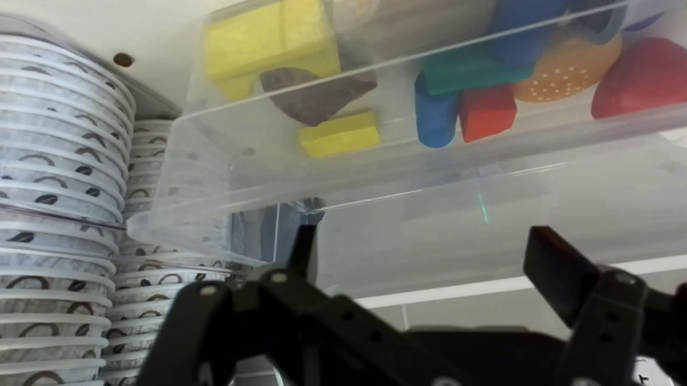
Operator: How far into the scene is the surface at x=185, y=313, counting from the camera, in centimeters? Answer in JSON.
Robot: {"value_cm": 9.9}
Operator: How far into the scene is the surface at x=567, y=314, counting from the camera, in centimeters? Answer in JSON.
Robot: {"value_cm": 13.3}
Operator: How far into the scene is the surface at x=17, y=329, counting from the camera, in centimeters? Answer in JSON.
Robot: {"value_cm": 15.9}
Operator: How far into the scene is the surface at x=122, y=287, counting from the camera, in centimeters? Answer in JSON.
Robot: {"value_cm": 24.4}
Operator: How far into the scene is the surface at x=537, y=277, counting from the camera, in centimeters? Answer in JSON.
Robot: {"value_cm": 15.3}
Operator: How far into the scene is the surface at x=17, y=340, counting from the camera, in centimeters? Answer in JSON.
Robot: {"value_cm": 15.8}
